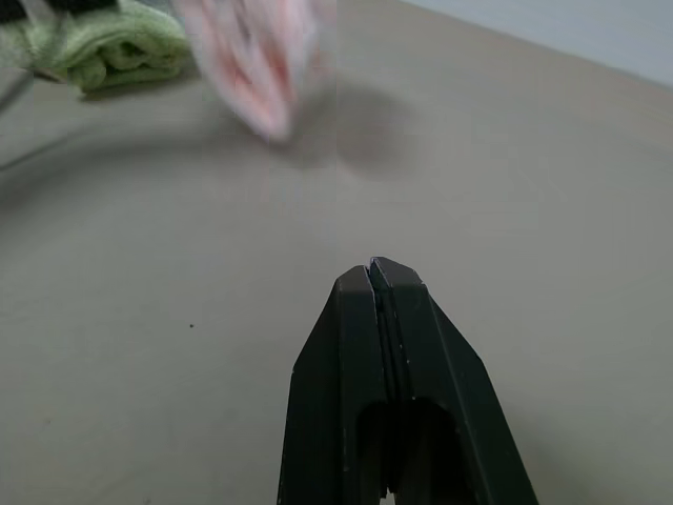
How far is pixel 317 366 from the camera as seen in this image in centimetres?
6.4

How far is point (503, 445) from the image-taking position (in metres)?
0.056

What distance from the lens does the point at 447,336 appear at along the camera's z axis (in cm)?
6.8

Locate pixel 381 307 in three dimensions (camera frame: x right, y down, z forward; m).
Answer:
(0.009, 0.010, 0.074)

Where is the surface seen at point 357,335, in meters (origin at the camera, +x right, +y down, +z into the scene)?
(0.004, 0.013, 0.066)

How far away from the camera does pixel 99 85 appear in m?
0.395

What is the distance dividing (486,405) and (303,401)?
2.6 cm

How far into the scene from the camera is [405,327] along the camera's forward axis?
66mm

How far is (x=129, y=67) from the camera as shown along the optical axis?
0.397 meters

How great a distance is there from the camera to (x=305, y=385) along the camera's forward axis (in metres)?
0.062

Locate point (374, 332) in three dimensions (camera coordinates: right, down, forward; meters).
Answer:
(0.007, 0.013, 0.067)

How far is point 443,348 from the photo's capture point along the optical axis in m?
0.064

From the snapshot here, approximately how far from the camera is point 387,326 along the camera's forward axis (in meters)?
0.069
